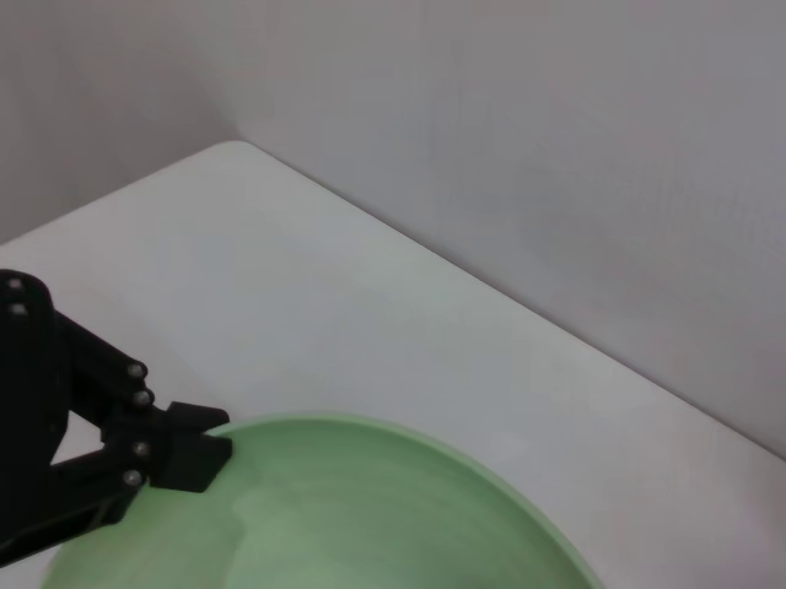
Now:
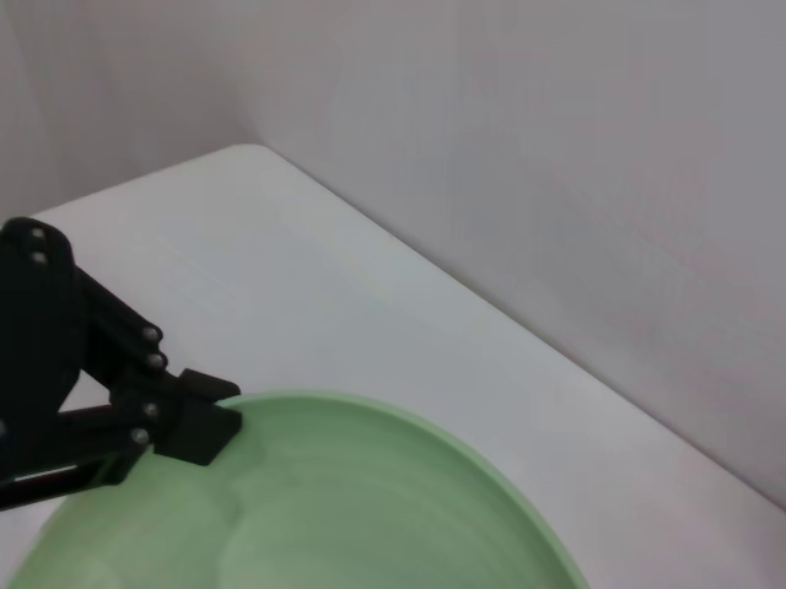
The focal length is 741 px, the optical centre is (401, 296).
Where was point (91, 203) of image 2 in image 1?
[79, 221]
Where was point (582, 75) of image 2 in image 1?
[549, 54]
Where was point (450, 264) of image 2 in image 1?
[439, 249]
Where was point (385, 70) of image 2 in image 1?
[354, 63]
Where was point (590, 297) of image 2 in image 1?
[579, 271]
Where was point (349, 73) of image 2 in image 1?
[320, 68]
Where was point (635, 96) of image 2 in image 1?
[603, 71]
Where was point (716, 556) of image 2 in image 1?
[723, 515]
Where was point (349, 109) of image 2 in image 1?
[324, 104]
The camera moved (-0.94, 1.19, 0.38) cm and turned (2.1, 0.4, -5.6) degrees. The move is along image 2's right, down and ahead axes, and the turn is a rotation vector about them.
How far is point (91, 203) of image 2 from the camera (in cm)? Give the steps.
Match in image 1: (79, 221)
Lens distortion: small
Corrected for the turn = (79, 221) rotated by (-2.1, -0.4, 5.6) degrees = (82, 217)
Parallax in y = 217 - 203 = 14 px
Pixels from centre = 217 - 296 = -79 px
Depth = (focal length · move down - pixels from centre · move ahead) / parallax = (741 · 1.19 - (-79) · 0.38) / 14 = (881.79 - (-30.02)) / 14 = 911.81 / 14 = 65.1 cm
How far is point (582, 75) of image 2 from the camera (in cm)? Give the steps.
Match in image 1: (549, 54)
Lens distortion: small
Corrected for the turn = (549, 54) rotated by (-2.1, -0.4, 5.6) degrees = (563, 99)
Parallax in y = 99 - 75 = 24 px
Pixels from centre = 99 - 296 = -197 px
Depth = (focal length · move down - pixels from centre · move ahead) / parallax = (741 · 1.19 - (-197) · 0.38) / 24 = (881.79 - (-74.86)) / 24 = 956.65 / 24 = 39.9 cm
